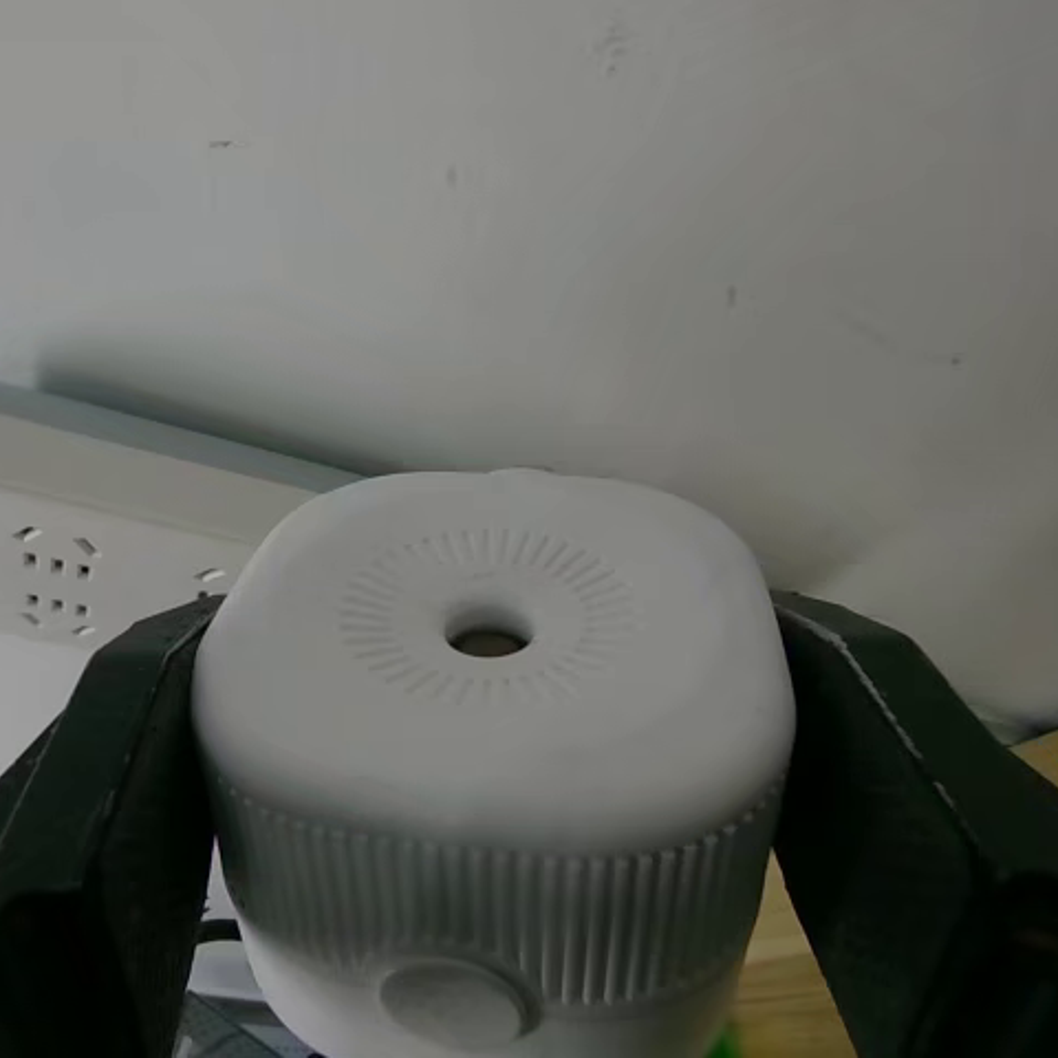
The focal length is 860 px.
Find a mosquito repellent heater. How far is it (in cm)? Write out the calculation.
Position in the image: (494, 706)
Endpoints: (208, 764), (785, 764)
Span in pixels = 785 - 208 = 577 px
Physical span ≈ 4.9 cm
Depth = focal length × physical span / span in pixels = 860 × 4.9 / 577 = 7.3 cm
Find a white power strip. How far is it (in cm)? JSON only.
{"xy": [78, 519], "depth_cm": 18.7}
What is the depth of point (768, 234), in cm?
14.9
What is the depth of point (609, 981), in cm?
7.1
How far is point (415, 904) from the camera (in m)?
0.068
